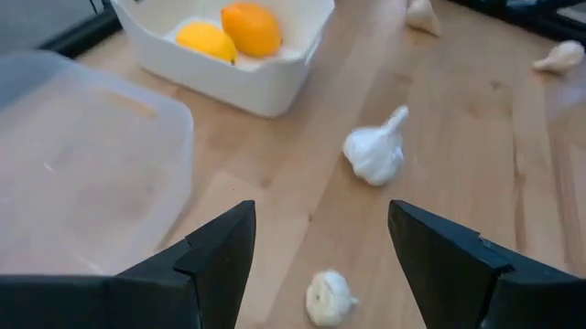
[request] How far are the fingers' ends from the larger bulb seen at (375, 152) (inches)?
[reply] ~6.7 inches
